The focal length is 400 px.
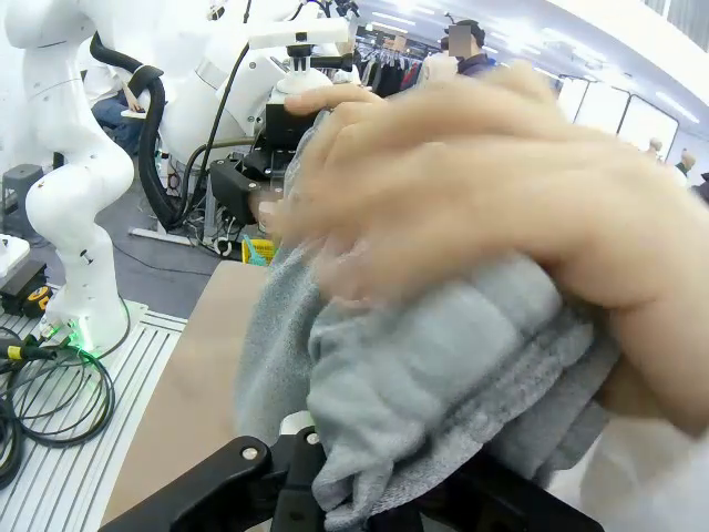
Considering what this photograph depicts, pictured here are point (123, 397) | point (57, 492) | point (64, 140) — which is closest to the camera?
point (57, 492)

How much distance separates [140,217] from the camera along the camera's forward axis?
277.0 centimetres

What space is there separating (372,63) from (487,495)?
4.232m

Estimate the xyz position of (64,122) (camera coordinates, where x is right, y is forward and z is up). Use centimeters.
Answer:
(-49.9, 52.4, 26.7)

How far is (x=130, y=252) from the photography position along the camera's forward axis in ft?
7.796

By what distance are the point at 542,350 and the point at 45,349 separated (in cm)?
82.4

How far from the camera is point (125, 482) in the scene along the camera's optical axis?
404 mm

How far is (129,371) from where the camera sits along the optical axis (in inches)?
27.78

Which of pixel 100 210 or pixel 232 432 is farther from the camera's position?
pixel 100 210

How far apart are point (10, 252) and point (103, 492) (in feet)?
2.224

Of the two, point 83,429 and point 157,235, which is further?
point 157,235

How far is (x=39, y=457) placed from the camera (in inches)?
19.08

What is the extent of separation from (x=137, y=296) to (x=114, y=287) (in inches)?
60.94

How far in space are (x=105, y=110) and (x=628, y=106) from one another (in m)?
5.813

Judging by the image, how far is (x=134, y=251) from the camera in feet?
7.880

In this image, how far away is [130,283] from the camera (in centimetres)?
213.1

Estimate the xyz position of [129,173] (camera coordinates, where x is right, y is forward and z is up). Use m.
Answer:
(-0.421, 0.648, 0.194)

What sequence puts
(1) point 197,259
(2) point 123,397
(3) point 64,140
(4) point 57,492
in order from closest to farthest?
(4) point 57,492, (3) point 64,140, (2) point 123,397, (1) point 197,259

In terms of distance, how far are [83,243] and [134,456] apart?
1.234ft

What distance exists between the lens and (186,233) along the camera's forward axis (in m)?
2.669

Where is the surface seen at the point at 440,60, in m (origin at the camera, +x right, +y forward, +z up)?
(0.854, 3.571, 2.187)

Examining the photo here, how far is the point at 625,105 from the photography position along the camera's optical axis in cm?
421.4

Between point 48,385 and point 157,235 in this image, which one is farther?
point 157,235
